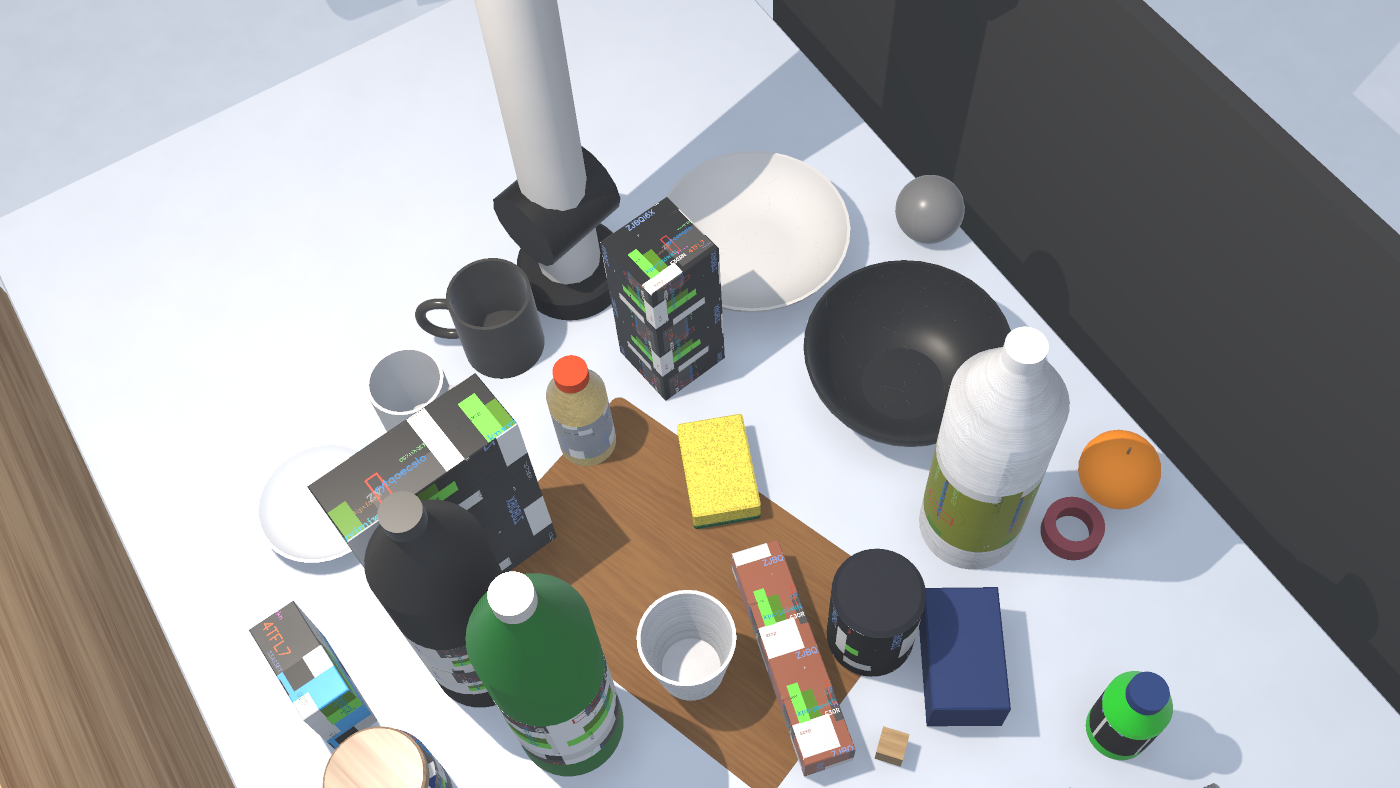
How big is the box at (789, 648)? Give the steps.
True span: about 19.3 cm
Opposite edges: (754, 547), (831, 767)
Span in the image = sqrt((831 - 754)^2 + (767 - 547)^2) = 233 px
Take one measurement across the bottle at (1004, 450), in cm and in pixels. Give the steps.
True span: about 8.3 cm
Opposite edges: (940, 429), (1047, 464)
Span in the image = sqrt((1047 - 940)^2 + (464 - 429)^2) = 113 px
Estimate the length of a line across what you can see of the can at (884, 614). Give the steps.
True span: about 7.0 cm
Opposite edges: (830, 601), (919, 623)
Span in the image = sqrt((919 - 830)^2 + (623 - 601)^2) = 92 px
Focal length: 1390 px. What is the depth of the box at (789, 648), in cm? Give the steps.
Distance = focal length * true span / span in the image = 1390 * 19.3 / 233 = 115.1 cm
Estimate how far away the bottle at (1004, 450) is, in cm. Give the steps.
Distance = focal length * true span / span in the image = 1390 * 8.3 / 113 = 102.1 cm
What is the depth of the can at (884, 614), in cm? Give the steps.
Distance = focal length * true span / span in the image = 1390 * 7.0 / 92 = 105.8 cm
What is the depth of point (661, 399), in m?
1.301
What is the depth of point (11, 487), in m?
1.096
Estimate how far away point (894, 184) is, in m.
1.407
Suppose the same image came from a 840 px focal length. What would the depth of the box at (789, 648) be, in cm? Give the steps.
Distance = focal length * true span / span in the image = 840 * 19.3 / 233 = 69.6 cm
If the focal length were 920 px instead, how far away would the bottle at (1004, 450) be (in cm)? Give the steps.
Distance = focal length * true span / span in the image = 920 * 8.3 / 113 = 67.6 cm
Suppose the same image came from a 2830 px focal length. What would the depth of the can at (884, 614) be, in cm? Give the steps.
Distance = focal length * true span / span in the image = 2830 * 7.0 / 92 = 215.3 cm
